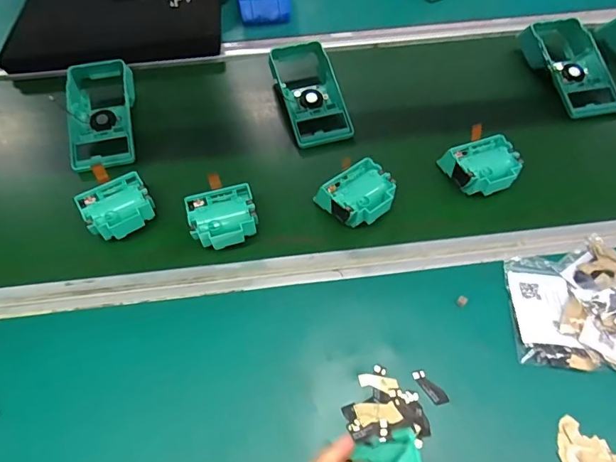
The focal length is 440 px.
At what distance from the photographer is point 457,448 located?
0.370 metres

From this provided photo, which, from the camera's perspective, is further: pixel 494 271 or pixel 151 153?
pixel 151 153

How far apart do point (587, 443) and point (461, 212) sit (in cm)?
28.0

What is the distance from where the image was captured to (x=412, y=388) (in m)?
0.398

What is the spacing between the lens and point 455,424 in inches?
14.99

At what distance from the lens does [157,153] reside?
23.39 inches

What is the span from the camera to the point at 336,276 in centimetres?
46.8

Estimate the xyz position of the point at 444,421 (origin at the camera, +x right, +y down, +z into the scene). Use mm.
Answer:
(119, 166, 382)

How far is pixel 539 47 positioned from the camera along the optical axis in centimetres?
64.7

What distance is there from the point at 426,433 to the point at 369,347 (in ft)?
0.289

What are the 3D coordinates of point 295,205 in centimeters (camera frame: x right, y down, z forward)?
(-1.6, -3.1, 54.3)

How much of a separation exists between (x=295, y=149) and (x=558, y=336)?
380 millimetres

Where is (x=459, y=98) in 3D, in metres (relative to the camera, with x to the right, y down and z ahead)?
(0.248, -0.217, 0.715)

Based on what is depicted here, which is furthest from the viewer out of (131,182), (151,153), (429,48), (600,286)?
(429,48)

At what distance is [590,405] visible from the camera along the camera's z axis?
38.5 cm

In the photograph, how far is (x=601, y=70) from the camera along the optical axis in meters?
0.629

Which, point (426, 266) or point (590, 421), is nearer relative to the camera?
point (590, 421)

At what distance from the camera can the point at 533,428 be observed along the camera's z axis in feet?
1.231

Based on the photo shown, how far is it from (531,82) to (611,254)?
13.12 inches

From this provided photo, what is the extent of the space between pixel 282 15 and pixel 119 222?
0.486 m

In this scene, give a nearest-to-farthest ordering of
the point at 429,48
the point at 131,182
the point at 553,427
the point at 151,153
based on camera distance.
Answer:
1. the point at 553,427
2. the point at 131,182
3. the point at 151,153
4. the point at 429,48

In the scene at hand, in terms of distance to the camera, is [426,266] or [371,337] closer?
[371,337]
